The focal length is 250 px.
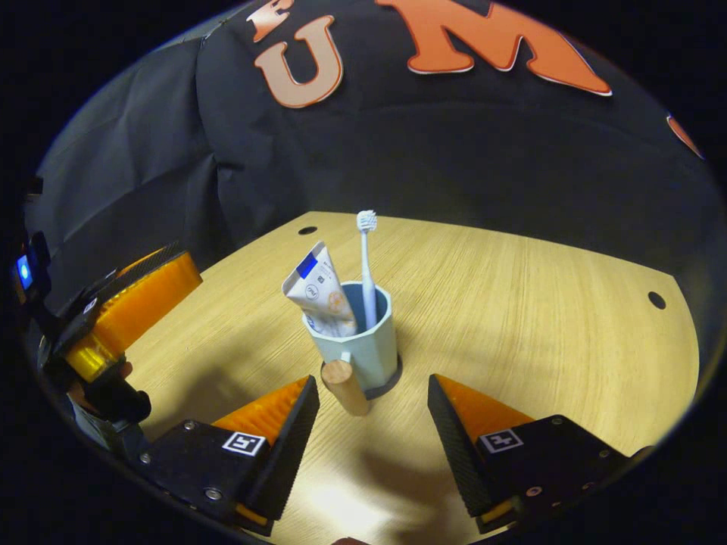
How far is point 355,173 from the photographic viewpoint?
0.508 meters

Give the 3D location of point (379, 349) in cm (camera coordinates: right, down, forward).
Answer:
(1.3, 7.1, 19.0)

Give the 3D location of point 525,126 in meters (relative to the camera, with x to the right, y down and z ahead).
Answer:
(0.244, -0.255, 0.237)

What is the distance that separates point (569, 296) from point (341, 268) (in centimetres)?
39.8

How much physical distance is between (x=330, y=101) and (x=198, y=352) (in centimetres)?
58.9

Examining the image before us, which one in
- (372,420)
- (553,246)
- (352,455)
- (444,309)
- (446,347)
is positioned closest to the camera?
(352,455)

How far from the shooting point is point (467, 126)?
300 millimetres

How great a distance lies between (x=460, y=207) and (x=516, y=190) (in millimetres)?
123

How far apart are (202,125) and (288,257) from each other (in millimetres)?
653

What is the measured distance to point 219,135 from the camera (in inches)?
21.53

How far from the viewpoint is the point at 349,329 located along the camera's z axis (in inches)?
7.26

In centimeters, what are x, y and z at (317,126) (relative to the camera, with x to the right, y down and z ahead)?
(-10.5, -37.6, 45.0)

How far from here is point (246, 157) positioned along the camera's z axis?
608 millimetres

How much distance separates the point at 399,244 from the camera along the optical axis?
48.6cm

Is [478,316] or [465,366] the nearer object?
[465,366]

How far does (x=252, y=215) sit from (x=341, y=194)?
37.4 cm

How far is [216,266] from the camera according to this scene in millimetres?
586

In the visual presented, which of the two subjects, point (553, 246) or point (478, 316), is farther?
point (553, 246)

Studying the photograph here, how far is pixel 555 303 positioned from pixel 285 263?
51.4cm

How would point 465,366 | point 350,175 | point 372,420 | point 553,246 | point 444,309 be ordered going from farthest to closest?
point 350,175, point 553,246, point 444,309, point 465,366, point 372,420

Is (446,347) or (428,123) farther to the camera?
(428,123)

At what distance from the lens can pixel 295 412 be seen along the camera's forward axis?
9.7cm

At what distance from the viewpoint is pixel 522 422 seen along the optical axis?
69 mm
